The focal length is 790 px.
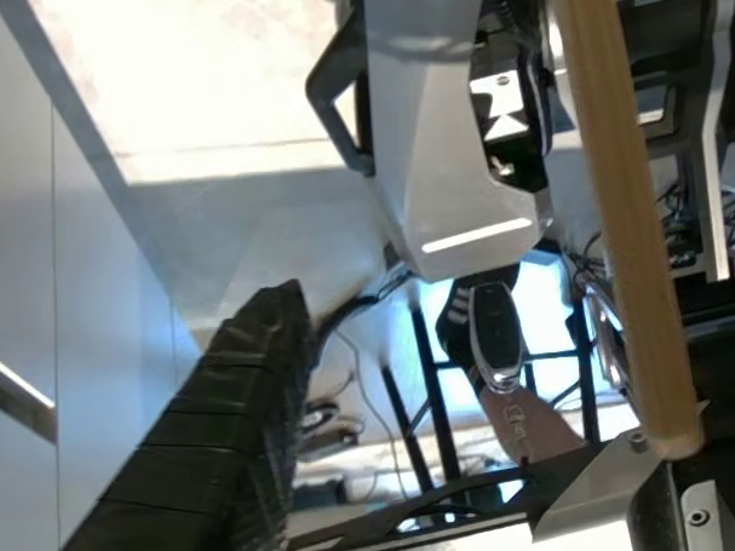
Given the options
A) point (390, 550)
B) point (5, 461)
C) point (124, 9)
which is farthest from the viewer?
point (124, 9)

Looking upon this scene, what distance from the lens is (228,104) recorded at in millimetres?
989

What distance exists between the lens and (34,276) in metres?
0.703

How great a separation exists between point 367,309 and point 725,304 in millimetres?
952

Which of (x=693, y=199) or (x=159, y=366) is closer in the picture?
(x=693, y=199)

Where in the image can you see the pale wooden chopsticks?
(627, 205)

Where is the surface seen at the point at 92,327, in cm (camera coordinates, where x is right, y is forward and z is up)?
(-26.2, 82.7, -5.4)

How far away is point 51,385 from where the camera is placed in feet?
2.277

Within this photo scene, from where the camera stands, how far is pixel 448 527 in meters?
0.395

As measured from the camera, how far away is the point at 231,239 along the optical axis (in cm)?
124.0

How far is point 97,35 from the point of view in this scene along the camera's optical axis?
89.0cm

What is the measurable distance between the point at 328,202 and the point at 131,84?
0.327 m

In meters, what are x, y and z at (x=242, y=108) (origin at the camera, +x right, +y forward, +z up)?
(-0.141, 0.995, 0.194)

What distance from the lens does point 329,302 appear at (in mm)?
1451

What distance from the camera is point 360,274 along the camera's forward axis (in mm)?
1378

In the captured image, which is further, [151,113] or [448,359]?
[448,359]

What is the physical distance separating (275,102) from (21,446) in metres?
0.518

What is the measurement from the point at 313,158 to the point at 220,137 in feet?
0.396
